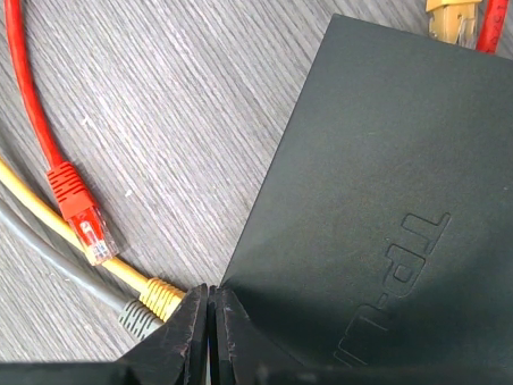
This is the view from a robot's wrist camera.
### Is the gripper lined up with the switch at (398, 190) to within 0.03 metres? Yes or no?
No.

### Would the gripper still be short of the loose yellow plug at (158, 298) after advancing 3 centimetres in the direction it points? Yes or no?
No.

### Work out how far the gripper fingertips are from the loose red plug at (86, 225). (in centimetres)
6.5 centimetres.

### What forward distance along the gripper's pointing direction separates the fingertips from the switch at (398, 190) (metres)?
Roughly 0.009 metres.

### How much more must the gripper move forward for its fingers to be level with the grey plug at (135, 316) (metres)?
It's 0.014 metres.

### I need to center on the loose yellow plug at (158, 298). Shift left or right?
The answer is left.

